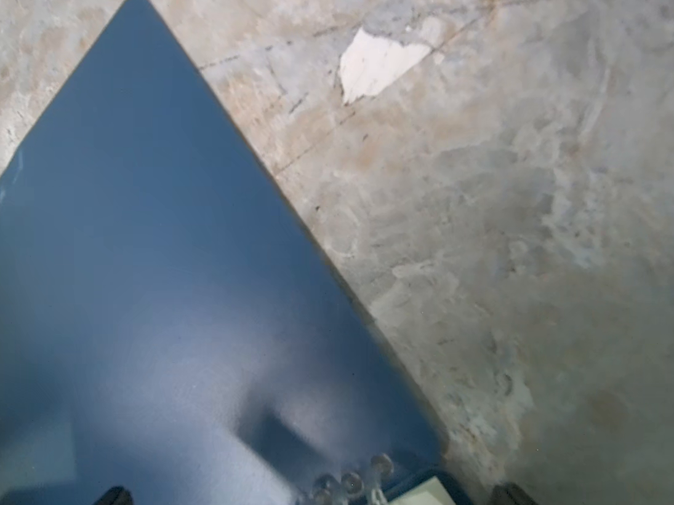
Relative to the camera, pixel x=424, y=213 sits at a depth of 10 centimeters.
The image puts pixel x=23, y=276 at a depth of 14 centimeters.
Relative to the camera, pixel x=457, y=319 sits at a depth of 10 centimeters.
Pixel x=321, y=268 appears at a camera distance of 11 centimeters.
